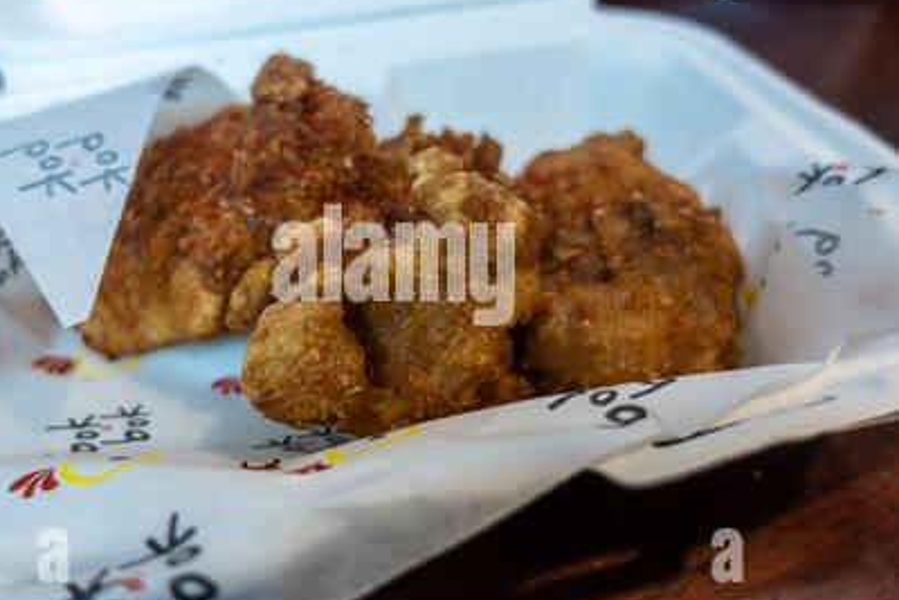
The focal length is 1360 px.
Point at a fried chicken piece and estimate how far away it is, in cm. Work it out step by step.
Position in the image: (234, 207)
Endpoints: (88, 342), (356, 97)
Span in pixels = sqrt((356 - 88)**2 + (342 - 97)**2) = 363 px
Real span ~ 9.0 cm
Depth = focal length * real span / span in pixels = 1360 * 9.0 / 363 = 33.7 cm
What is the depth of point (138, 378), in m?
0.35
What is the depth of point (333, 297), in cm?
29.9
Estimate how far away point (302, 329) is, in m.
0.29
